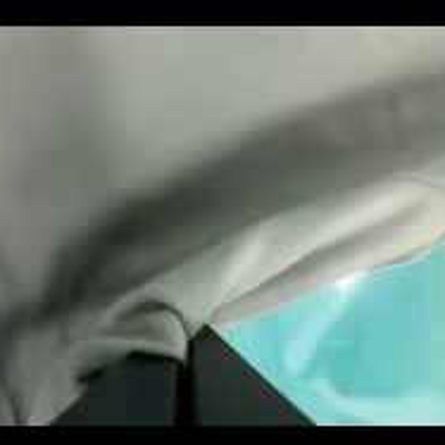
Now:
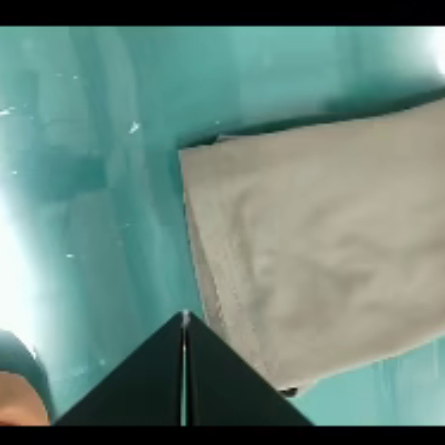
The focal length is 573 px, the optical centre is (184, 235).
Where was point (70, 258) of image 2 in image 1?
out of view
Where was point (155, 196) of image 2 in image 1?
out of view
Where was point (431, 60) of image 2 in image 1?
out of view
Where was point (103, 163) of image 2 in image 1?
out of view
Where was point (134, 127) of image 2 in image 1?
out of view
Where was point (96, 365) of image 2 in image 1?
out of view
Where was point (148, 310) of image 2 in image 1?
out of view
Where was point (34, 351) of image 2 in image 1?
out of view
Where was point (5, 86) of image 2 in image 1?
out of view
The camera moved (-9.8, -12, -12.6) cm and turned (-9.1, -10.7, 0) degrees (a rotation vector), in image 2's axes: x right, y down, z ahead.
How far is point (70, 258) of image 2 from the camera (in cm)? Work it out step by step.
In image 1: out of view, so can't triangulate
Depth ≈ 35.8 cm
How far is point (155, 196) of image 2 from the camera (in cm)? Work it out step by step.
In image 1: out of view, so can't triangulate
Depth ≈ 36.1 cm
